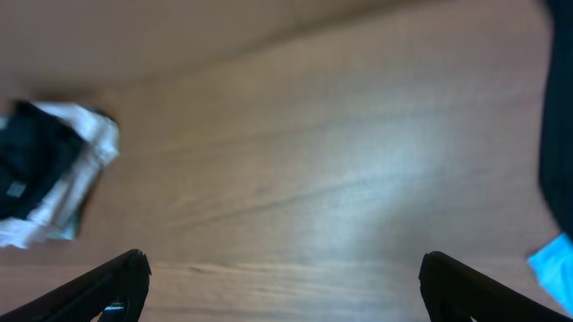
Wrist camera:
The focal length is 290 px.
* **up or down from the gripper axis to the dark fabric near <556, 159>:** down
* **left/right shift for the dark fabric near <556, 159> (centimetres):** 33.1 to the right
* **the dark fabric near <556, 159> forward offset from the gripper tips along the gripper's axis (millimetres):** 251
